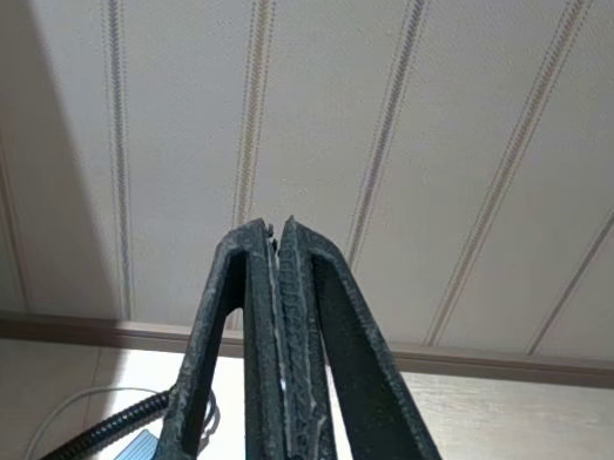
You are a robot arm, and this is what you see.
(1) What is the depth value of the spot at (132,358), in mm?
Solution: It's about 938 mm away.
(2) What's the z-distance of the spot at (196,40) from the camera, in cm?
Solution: It's 65 cm away.
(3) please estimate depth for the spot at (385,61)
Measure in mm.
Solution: 659 mm.
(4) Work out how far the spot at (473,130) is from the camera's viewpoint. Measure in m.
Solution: Estimated at 0.71 m.
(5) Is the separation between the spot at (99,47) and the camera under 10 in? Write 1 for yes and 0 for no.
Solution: 0
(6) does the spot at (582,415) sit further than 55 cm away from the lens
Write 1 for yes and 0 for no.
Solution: 1
